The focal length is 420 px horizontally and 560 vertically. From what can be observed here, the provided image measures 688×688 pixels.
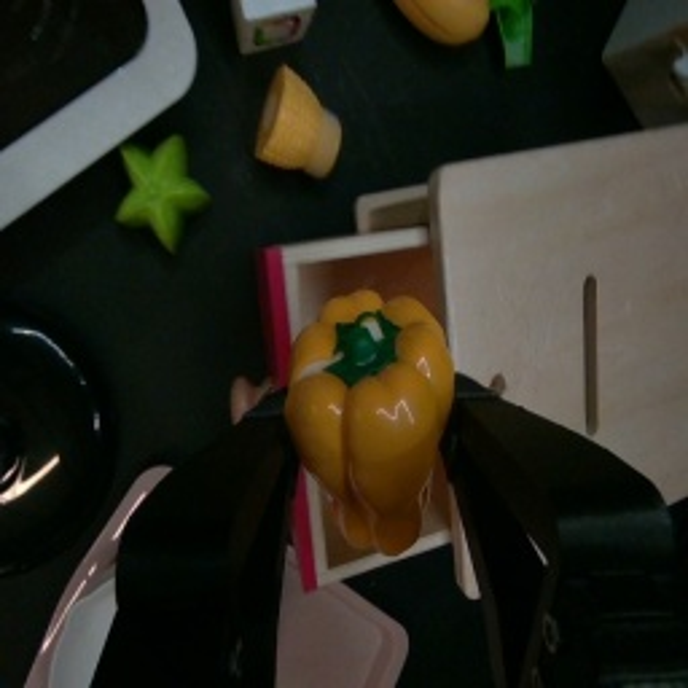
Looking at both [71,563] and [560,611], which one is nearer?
[560,611]

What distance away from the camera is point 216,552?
0.230 feet

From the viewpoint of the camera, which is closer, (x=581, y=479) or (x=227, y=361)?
(x=581, y=479)

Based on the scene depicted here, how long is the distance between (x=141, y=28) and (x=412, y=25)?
0.166 meters

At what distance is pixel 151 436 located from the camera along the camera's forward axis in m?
0.253

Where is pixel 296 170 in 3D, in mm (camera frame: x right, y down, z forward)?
(-31, -80, 262)

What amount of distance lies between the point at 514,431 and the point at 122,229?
0.227 metres

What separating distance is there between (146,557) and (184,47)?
7.72 inches

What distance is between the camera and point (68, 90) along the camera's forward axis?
194 millimetres

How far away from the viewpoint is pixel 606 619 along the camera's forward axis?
6.7 cm

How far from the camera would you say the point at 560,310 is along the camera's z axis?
0.209 metres

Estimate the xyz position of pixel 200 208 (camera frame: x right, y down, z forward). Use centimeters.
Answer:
(-8.2, -5.6, 23.6)

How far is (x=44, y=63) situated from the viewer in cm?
19.1

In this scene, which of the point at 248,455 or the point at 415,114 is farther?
the point at 415,114

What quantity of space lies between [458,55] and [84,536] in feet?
1.083

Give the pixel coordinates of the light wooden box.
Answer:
[552, 256]

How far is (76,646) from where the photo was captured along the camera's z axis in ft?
0.767

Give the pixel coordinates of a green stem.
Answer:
(364, 348)

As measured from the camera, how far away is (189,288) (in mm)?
252
